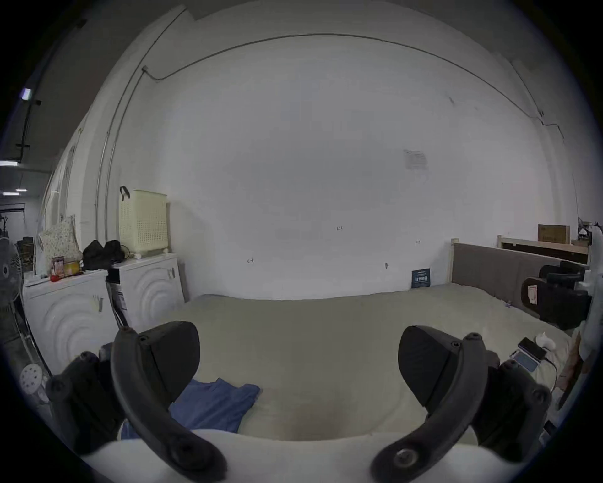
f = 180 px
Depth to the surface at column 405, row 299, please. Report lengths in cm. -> Around 97.1 cm
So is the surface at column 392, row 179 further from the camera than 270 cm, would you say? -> Nope
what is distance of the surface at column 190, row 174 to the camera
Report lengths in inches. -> Around 49.0 in
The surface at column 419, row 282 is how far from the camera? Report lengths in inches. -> Around 45.8 in
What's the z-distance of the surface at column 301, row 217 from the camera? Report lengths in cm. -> Around 120.4 cm
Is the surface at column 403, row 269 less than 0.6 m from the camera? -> Nope
